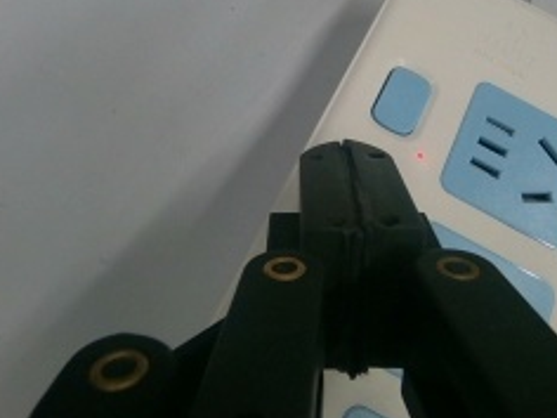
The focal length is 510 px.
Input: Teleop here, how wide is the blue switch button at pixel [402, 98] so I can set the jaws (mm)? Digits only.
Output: 12
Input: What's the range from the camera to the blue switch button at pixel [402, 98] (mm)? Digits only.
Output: 128
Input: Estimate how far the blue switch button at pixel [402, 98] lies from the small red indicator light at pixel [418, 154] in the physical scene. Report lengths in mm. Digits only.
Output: 15
